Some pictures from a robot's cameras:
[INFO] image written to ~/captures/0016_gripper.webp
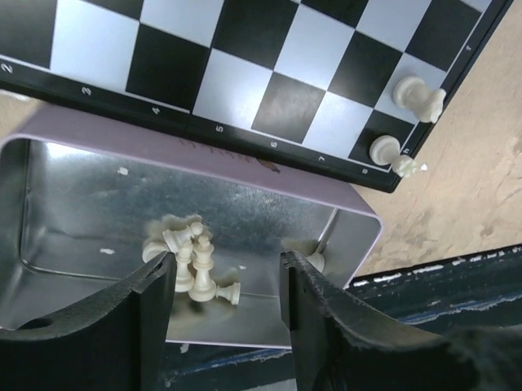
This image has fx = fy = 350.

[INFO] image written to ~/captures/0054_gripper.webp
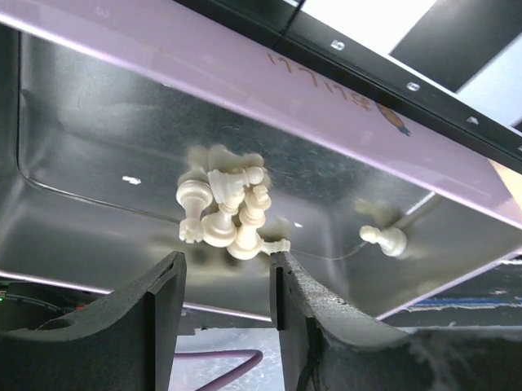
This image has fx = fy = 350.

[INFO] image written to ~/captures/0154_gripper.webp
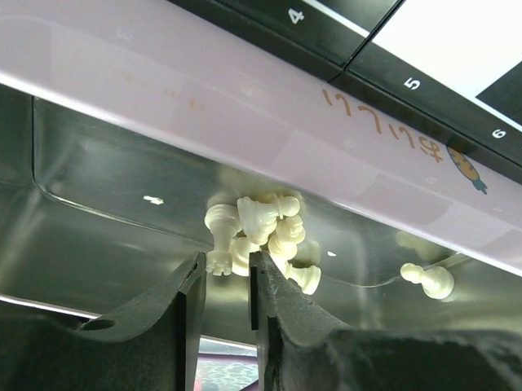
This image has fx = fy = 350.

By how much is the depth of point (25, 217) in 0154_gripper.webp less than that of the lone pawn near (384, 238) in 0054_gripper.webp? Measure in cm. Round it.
5
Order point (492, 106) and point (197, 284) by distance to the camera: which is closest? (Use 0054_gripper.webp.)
point (492, 106)
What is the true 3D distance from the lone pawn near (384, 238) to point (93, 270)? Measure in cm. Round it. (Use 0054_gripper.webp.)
15
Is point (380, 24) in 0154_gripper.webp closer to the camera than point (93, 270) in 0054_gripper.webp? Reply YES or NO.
YES
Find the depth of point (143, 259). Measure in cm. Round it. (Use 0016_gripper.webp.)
22
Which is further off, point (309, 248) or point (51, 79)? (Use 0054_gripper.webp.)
point (309, 248)
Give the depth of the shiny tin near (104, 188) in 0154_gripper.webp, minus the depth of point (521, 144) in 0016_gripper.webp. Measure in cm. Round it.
-11
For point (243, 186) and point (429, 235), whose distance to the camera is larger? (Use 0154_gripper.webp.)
point (243, 186)
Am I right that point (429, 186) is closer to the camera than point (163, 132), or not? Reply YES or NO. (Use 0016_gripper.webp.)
NO
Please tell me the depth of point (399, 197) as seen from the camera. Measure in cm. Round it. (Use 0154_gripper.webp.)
8
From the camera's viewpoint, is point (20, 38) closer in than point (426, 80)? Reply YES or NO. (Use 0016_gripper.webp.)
YES
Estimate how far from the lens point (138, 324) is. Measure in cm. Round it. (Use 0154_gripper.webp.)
7
